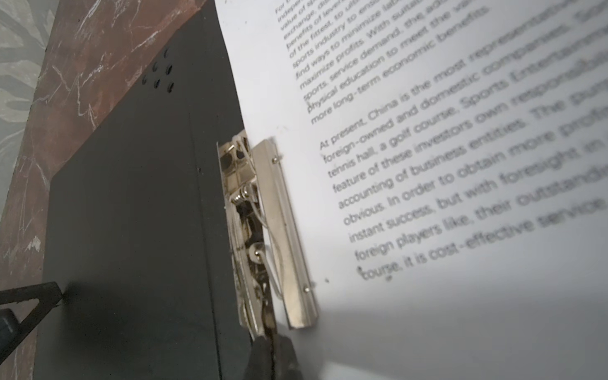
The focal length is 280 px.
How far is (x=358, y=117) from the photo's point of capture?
0.330ft

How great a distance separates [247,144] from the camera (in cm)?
12.6

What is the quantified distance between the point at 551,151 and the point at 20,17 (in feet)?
2.50

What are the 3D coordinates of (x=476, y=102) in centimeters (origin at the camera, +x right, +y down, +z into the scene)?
(4.7, -2.3, 8.3)

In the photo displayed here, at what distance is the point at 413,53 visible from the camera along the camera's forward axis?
9.5cm

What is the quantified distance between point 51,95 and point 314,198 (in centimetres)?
46.0

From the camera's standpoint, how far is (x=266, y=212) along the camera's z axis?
111 millimetres

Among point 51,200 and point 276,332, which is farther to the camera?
point 51,200

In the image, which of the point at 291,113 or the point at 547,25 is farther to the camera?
the point at 291,113

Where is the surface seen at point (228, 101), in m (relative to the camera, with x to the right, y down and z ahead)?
(-0.040, -0.043, 0.141)

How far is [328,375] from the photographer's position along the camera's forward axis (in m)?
0.09

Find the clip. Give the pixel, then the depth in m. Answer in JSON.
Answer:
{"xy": [280, 231], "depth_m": 0.105}

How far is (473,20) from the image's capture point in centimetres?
8.8

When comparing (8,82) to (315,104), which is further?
(8,82)

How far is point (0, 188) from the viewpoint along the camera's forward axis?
0.45 meters

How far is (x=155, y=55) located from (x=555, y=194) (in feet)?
0.79

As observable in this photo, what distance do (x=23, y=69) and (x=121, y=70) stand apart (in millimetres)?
445

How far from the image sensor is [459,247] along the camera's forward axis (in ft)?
0.26
